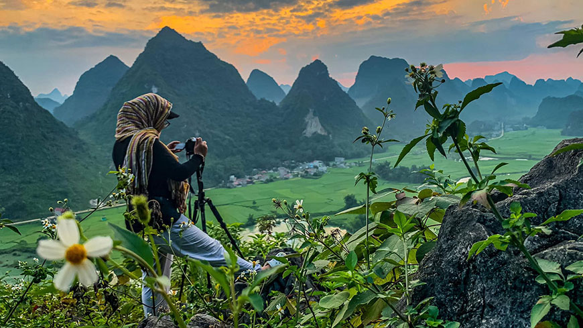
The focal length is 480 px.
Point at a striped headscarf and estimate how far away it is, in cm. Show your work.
Position in the image: (142, 141)
Endpoints: (135, 98), (181, 211)
Size in pixels = √((181 - 135)² + (211 - 98)²) = 122 px
Actual size ≈ 91.9 cm
Depth = focal length · actual size / size in pixels = 480 · 91.9 / 122 = 361.6 cm
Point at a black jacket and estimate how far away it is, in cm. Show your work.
Position in the image: (161, 176)
Endpoints: (128, 137), (179, 216)
Size in pixels = √((179 - 128)² + (216 - 137)²) = 94 px
Actual size ≈ 68.6 cm
Depth = focal length · actual size / size in pixels = 480 · 68.6 / 94 = 350.3 cm
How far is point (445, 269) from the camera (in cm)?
171.5
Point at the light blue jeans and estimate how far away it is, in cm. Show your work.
Position in the image: (185, 248)
Endpoints: (141, 290), (214, 239)
Size in pixels = √((214 - 141)² + (290 - 239)²) = 89 px
Actual size ≈ 61.9 cm
Depth = focal length · actual size / size in pixels = 480 · 61.9 / 89 = 333.8 cm
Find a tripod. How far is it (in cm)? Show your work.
Position in the image: (202, 213)
Endpoints: (190, 154), (209, 287)
Size in pixels = √((209 - 190)² + (287 - 154)²) = 134 px
Actual size ≈ 99.3 cm
Depth = focal length · actual size / size in pixels = 480 · 99.3 / 134 = 355.7 cm
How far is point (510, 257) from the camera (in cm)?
163.0
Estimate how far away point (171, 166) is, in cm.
349.3
